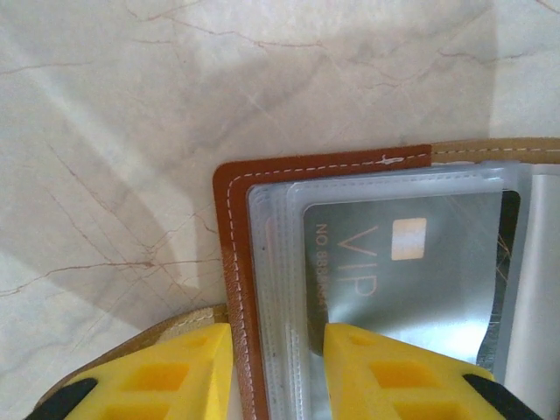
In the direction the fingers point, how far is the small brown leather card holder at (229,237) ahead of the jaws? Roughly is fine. 1 cm
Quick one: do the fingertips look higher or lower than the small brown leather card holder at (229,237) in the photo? Lower
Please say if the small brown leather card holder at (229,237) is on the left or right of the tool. Left
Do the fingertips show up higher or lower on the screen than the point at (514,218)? Lower
